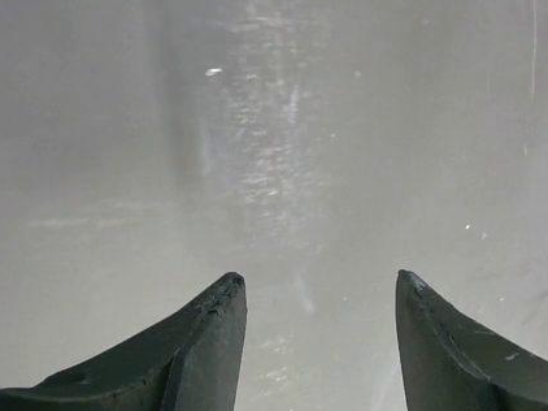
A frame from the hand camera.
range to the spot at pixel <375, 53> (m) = 0.214
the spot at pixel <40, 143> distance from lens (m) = 0.176
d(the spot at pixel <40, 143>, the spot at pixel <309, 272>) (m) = 0.128
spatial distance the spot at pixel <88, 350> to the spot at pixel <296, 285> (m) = 0.094
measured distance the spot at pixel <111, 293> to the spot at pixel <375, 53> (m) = 0.147
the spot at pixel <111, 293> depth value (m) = 0.206
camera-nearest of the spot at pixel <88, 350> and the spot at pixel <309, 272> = spot at pixel <88, 350>
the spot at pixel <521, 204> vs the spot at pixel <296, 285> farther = spot at pixel <521, 204>
